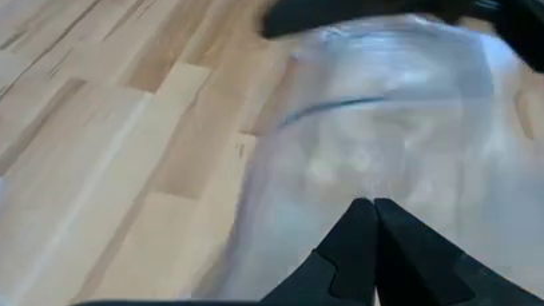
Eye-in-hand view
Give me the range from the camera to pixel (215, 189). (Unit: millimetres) 386mm.
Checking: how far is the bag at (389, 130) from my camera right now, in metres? About 0.437m.
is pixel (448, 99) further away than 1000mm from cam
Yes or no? No
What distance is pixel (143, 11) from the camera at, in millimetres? About 543mm.
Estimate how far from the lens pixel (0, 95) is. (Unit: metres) Maybe 0.444m.
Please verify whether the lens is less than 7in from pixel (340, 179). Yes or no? No
